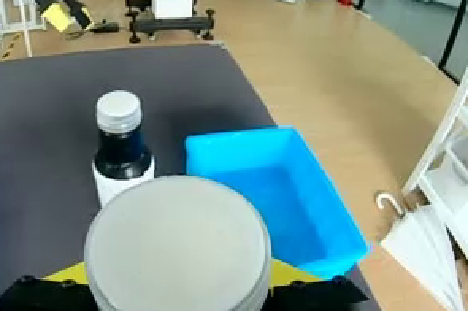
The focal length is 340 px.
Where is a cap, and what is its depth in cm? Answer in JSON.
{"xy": [119, 113], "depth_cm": 28.3}
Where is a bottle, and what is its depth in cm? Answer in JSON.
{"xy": [124, 161], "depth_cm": 31.3}
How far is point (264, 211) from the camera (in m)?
0.45
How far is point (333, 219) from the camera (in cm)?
39.2
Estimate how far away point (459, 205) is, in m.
1.13
